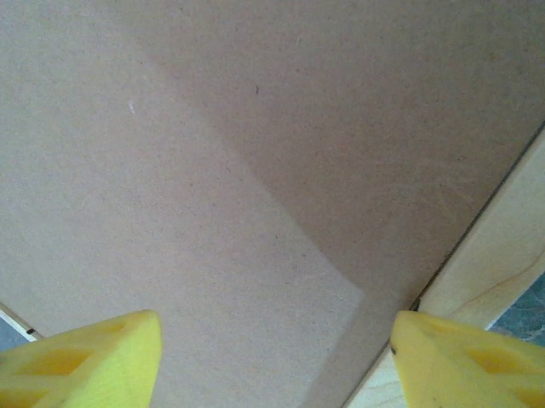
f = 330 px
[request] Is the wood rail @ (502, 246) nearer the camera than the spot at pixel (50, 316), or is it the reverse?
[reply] wood rail @ (502, 246)
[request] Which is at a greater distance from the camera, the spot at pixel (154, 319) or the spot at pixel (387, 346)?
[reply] spot at pixel (387, 346)
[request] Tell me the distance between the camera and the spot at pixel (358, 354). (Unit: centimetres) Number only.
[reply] 12.4
